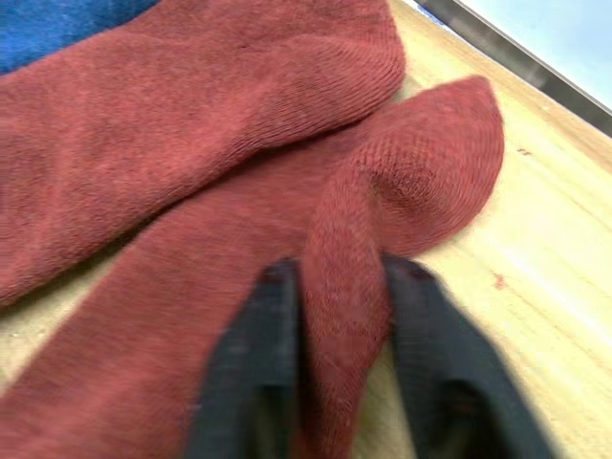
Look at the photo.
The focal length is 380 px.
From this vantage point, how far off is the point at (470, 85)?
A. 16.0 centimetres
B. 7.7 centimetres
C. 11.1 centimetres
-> C.
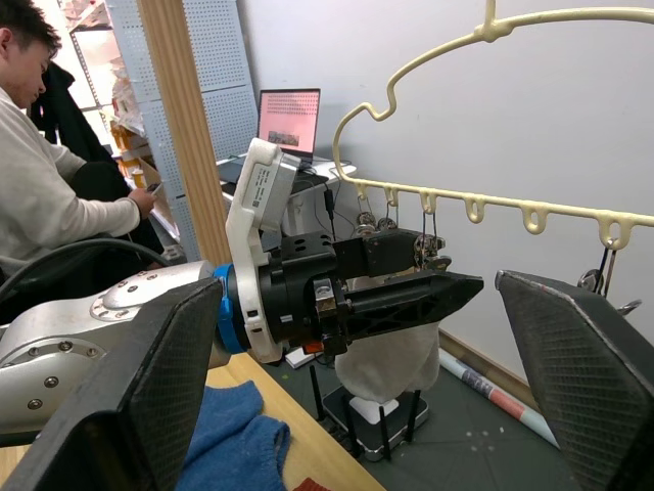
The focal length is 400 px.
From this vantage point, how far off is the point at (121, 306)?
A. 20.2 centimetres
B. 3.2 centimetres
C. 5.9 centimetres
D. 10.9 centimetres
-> A.
